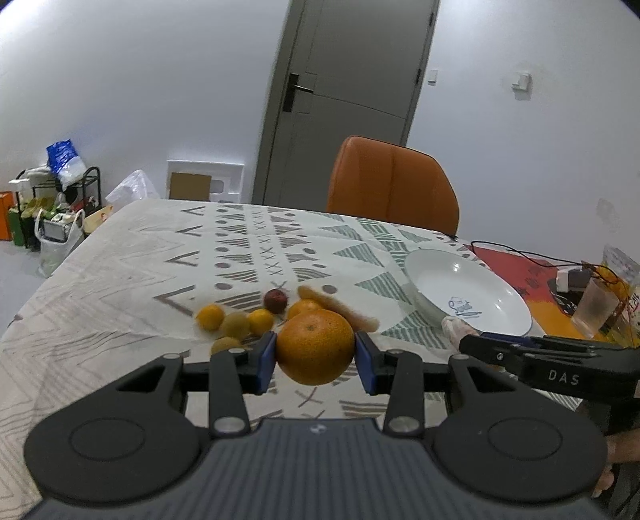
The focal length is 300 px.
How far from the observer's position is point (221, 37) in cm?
119.3

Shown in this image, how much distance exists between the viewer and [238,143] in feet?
5.076

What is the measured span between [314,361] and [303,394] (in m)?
0.113

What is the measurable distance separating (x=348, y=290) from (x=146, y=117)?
5.410ft

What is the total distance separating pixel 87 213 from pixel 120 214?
54.43 inches

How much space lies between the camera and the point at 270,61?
52.53 inches

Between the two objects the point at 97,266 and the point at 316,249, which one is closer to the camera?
the point at 97,266

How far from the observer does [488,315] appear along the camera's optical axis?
1.238 ft

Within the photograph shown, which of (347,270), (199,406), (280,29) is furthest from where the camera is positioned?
(280,29)

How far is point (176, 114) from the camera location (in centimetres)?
137.1

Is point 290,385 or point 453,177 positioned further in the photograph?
point 453,177

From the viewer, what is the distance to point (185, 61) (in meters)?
1.220

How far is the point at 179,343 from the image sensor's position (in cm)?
23.7

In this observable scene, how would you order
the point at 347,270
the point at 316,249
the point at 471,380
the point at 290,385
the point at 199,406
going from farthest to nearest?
the point at 316,249, the point at 347,270, the point at 290,385, the point at 199,406, the point at 471,380

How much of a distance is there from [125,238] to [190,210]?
0.145 metres

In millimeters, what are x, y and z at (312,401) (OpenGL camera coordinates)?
(-4, -106, -220)

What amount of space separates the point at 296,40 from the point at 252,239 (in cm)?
149.0

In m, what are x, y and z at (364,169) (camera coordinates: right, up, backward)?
(0.133, 0.278, -0.804)

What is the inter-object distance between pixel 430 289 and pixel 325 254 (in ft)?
0.528

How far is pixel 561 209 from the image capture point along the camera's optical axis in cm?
74.7

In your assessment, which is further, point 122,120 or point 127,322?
point 122,120

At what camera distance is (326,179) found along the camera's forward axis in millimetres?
1771

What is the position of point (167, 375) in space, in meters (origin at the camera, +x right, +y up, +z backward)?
(-0.046, -0.033, -0.078)
